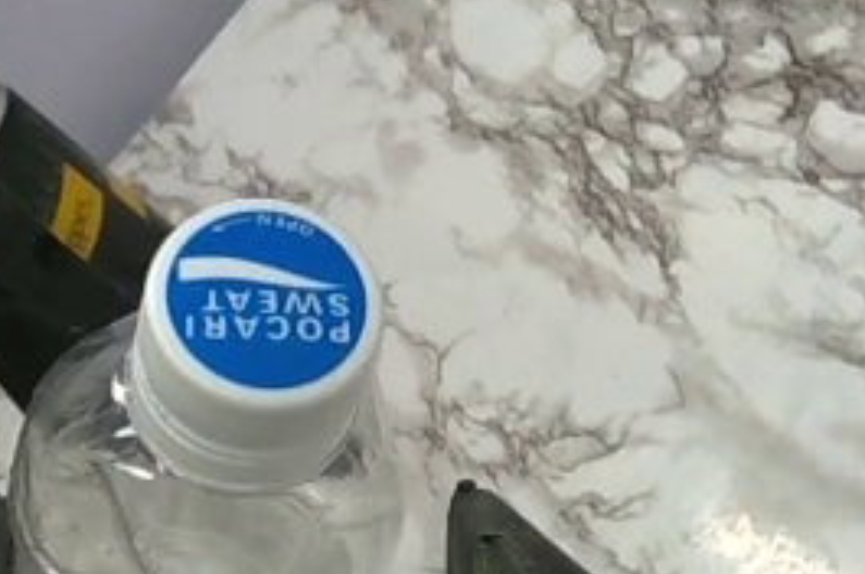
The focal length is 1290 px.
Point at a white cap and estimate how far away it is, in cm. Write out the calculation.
Position in the image: (256, 340)
Edges: (227, 486), (283, 204)
Span in pixels = √((283 − 227)² + (486 − 204)²) = 288 px
Physical span ≈ 3.6 cm
Depth = focal length × physical span ÷ span in pixels = 1290 × 3.6 ÷ 288 = 16.1 cm
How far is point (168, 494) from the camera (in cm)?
18.7
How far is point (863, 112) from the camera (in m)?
0.470
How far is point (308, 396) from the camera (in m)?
0.151
